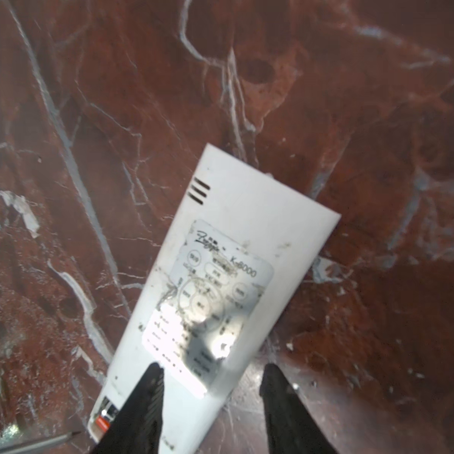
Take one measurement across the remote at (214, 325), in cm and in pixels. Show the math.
Actual size ≈ 5.3 cm
Opposite edges: (143, 287), (258, 349)
Size in the image = √((258 - 143)² + (349 - 287)²) = 131 px
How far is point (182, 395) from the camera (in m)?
0.106
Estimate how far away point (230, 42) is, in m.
0.109
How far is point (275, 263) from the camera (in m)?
0.088
